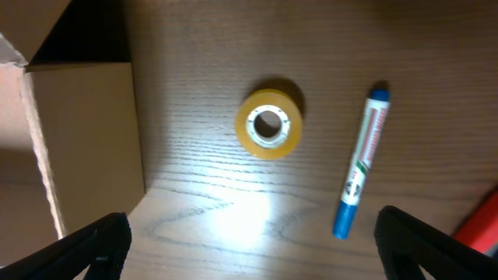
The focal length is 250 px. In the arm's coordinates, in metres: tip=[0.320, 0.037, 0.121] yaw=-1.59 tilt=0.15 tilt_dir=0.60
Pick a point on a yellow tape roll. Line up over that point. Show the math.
Yellow tape roll: at (268, 148)
Where the gripper would land: (260, 136)
Offset right in the picture ≈ 0.007 m
Offset up in the picture ≈ -0.008 m
Picture right, in the arm's axes = (cos(yaw), sin(yaw)) = (cos(-1.59), sin(-1.59)) = (-0.019, -1.000)
Picture up, in the arm's axes = (-sin(yaw), cos(yaw)) = (1.000, -0.019)
Move = offset right × picture right + offset up × picture up = 0.007 × (-0.019, -1.000) + (-0.008) × (1.000, -0.019) = (-0.008, -0.007) m
New position = tip + move = (0.320, 0.037) + (-0.008, -0.007) = (0.312, 0.030) m
Length of the move = √((-0.008)² + (-0.007)²) = 0.011 m
Already lined up (within 0.02 m)? 0.011 < 0.02, so yes
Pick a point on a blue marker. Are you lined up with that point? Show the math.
Blue marker: at (377, 100)
Where the gripper would land: (260, 136)
Offset right in the picture ≈ 0.088 m
Offset up in the picture ≈ 0.033 m
Picture right, in the arm's axes = (cos(yaw), sin(yaw)) = (cos(-1.59), sin(-1.59)) = (-0.019, -1.000)
Picture up, in the arm's axes = (-sin(yaw), cos(yaw)) = (1.000, -0.019)
Move = offset right × picture right + offset up × picture up = 0.088 × (-0.019, -1.000) + 0.033 × (1.000, -0.019) = (0.031, -0.089) m
New position = tip + move = (0.320, 0.037) + (0.031, -0.089) = (0.351, -0.052) m
Length of the move = √(0.031² + (-0.089)²) = 0.094 m
Lined up (within 0.02 m)? 0.094 ≥ 0.02, so no
